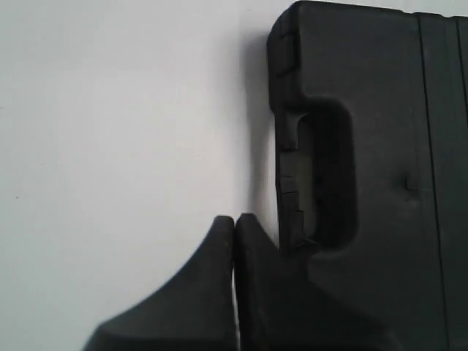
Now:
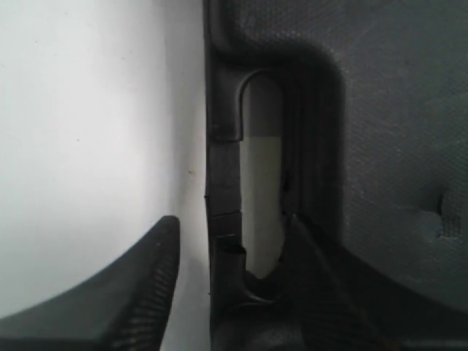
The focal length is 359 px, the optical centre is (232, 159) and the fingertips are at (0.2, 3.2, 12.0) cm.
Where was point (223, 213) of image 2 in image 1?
[288, 192]
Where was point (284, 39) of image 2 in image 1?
[323, 97]
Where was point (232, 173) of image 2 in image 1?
[293, 169]
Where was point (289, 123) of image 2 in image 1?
[320, 143]
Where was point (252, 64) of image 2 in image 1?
[303, 110]
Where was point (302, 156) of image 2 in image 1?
[330, 160]
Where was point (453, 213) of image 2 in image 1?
[414, 188]
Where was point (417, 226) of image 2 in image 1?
[395, 195]
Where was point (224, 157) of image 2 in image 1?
[287, 160]
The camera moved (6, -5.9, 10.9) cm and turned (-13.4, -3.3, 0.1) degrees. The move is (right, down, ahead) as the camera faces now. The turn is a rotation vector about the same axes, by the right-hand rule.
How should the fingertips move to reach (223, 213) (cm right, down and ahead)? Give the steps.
In image 1: (288, 192)
Lens distortion: small
Corrected for the turn = (288, 192) rotated by (13.4, 3.3, -0.1) degrees = (310, 107)
Disparity in y = 107 - 213 = -106 px
Pixels from centre = 107 - 159 = -52 px
Depth = (focal length · move down - pixels from centre · move ahead) / disparity = (359 · (-5.9) - (-52) · 10.9) / (-106) = (-2118.1 - (-566.8)) / (-106) = -1551.3 / (-106) = 14.6 cm
Right of the camera = (x - centre x) · depth / focal length = (223 - 232) · 14.6 / 359 = -0.4 cm
Down from the camera = (y - centre y) · depth / focal length = (213 - 159) · 14.6 / 359 = 2.2 cm
Offset = (right, down, depth) - fingertips = (-0.4, 2.2, 14.6) - (0.2, 3.2, 12.0) = (-0.6, -1.0, 2.6) cm
If I closed now, would that point be between the fingertips? no
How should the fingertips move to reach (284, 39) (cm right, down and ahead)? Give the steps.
In image 1: (323, 97)
Lens distortion: small
Corrected for the turn = (323, 97) rotated by (13.4, 3.3, -0.1) degrees = (353, 3)
Disparity in x = 353 - 284 = 69 px
Pixels from centre = 353 - 232 = 121 px
Depth = (focal length · move right - pixels from centre · move ahead) / disparity = (359 · 6 - 121 · 10.9) / 69 = (2154 - 1318.9) / 69 = 835.1 / 69 = 12.1 cm
Right of the camera = (x - centre x) · depth / focal length = (284 - 232) · 12.1 / 359 = 1.8 cm
Down from the camera = (y - centre y) · depth / focal length = (39 - 159) · 12.1 / 359 = -4.0 cm
Offset = (right, down, depth) - fingertips = (1.8, -4.0, 12.1) - (0.2, 3.2, 12.0) = (1.6, -7.2, 0.1) cm
If I closed now, would that point be between the fingertips? no
